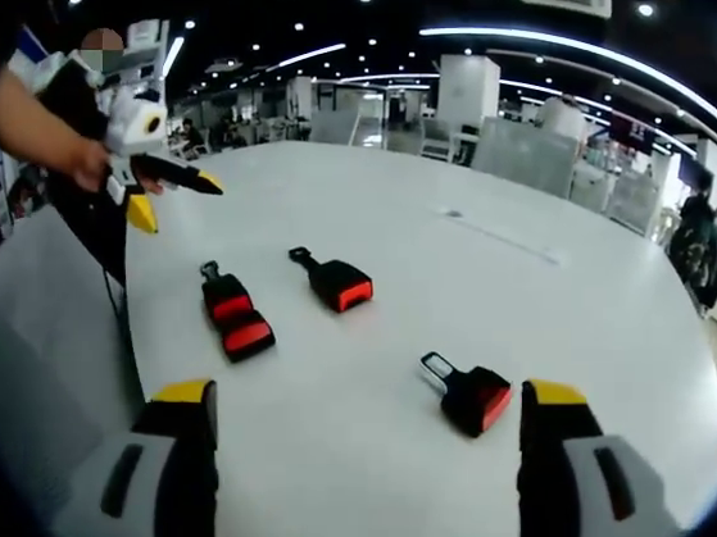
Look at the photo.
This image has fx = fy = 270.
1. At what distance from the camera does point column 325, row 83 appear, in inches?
I'd say 214.7 inches.
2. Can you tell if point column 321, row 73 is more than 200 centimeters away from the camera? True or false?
true
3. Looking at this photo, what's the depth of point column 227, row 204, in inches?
23.8 inches or so.
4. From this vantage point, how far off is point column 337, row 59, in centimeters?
506.4 centimeters, roughly.
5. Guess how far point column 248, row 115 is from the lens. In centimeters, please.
About 552.1 centimeters from the camera.
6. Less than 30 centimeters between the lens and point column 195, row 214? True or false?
false
